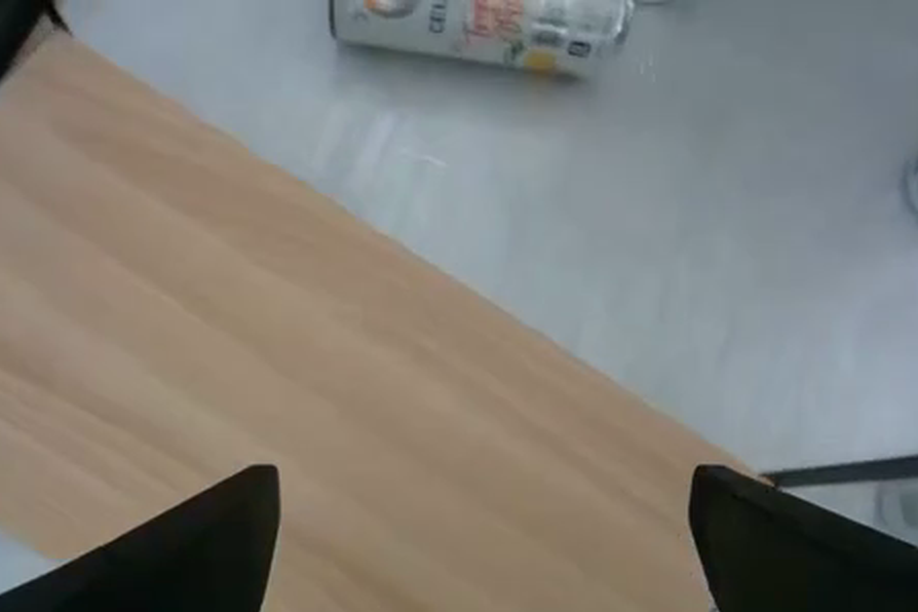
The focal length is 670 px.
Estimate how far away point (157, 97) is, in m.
0.315
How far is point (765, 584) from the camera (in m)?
0.086
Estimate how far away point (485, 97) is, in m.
0.384
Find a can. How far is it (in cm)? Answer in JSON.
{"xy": [551, 37], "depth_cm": 34.8}
